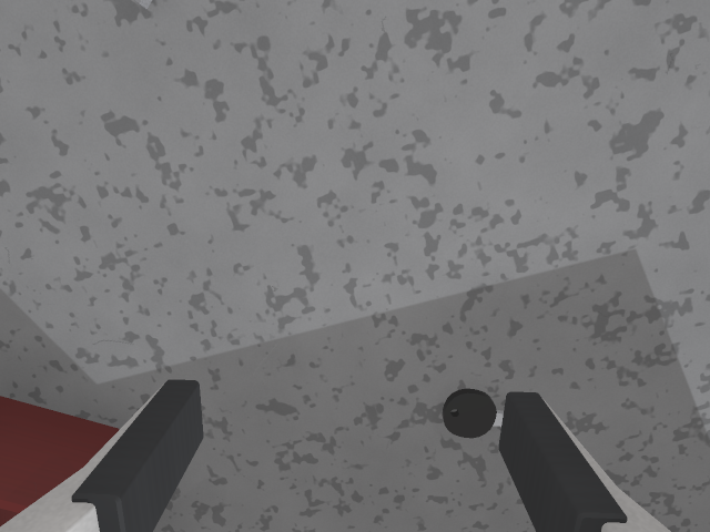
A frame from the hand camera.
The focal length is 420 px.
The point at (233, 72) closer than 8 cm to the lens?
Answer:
No
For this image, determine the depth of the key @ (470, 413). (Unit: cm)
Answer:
Roughly 18.8 cm
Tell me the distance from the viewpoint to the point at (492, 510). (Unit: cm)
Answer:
Roughly 20.8 cm
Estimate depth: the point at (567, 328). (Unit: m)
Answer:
Roughly 0.180 m
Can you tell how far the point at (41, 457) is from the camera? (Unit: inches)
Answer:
Roughly 6.8 in
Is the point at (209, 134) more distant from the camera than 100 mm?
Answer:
Yes
